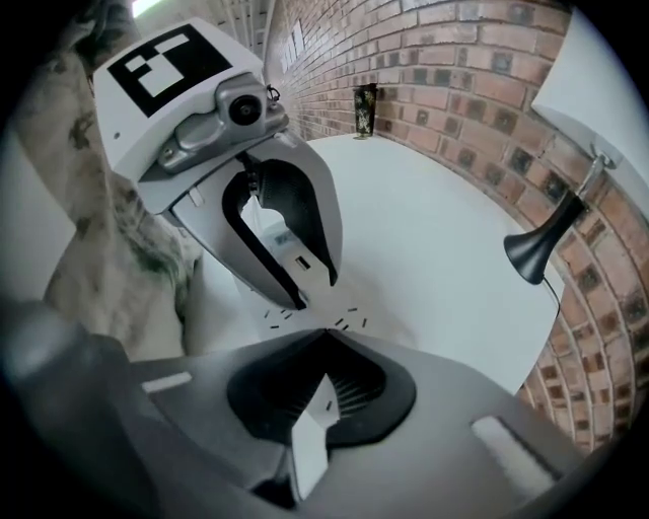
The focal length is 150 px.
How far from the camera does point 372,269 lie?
0.173m

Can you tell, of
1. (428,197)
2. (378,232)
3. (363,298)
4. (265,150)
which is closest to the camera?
(265,150)

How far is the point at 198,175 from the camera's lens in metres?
0.084

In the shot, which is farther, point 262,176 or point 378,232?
point 378,232

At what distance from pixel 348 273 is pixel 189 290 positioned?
0.747 ft

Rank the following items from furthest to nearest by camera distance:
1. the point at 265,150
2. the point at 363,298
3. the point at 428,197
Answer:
the point at 428,197 > the point at 363,298 > the point at 265,150

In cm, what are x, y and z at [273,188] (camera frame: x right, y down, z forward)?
(-4.8, -6.1, 12.5)

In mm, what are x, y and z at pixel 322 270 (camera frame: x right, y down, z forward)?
(-4, 11, 129)

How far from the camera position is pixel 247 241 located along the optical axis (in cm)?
10.5

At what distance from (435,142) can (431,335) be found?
47.4 cm

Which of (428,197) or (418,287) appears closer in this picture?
(418,287)

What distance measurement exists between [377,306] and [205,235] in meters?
0.163

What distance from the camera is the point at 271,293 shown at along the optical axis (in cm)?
11.2

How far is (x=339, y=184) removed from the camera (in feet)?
0.928

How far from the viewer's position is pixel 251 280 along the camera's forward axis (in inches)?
4.20

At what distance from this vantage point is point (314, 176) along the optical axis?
0.116 meters

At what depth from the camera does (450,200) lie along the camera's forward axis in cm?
23.5

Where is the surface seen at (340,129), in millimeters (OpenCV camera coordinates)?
(79, -770, 766)

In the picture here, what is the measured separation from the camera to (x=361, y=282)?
16.5 centimetres

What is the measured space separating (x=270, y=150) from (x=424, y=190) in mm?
285

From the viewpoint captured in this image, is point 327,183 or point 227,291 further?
point 227,291

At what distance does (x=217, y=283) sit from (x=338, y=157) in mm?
400

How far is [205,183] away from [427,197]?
320 millimetres
